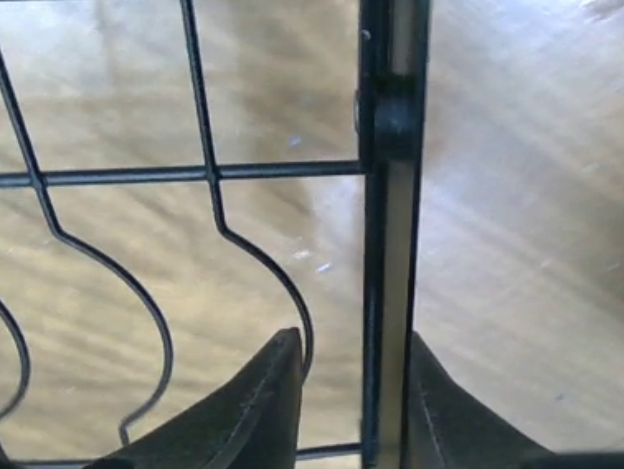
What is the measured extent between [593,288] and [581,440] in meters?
0.068

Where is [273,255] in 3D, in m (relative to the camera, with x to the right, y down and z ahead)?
(-0.010, 0.006, 0.174)

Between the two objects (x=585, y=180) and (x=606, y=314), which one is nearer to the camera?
(x=585, y=180)

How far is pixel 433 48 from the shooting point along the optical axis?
0.140 meters

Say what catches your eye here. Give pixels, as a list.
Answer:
- dish rack (388,124)

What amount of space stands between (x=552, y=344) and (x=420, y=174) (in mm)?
74

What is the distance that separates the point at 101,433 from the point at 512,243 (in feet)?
0.482

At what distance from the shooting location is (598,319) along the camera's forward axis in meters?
0.181

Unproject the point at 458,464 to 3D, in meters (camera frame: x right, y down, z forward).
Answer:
(0.016, 0.026, 0.071)

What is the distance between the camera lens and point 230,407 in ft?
0.320

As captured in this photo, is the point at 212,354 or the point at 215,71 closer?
the point at 215,71

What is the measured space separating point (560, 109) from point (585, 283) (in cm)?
5.4

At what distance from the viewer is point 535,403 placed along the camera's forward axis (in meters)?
0.202

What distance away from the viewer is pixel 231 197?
0.164m

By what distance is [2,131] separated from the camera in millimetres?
158

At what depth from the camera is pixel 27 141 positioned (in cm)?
15.9

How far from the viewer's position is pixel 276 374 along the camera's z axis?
113 millimetres

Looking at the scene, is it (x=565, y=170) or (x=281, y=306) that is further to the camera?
(x=281, y=306)
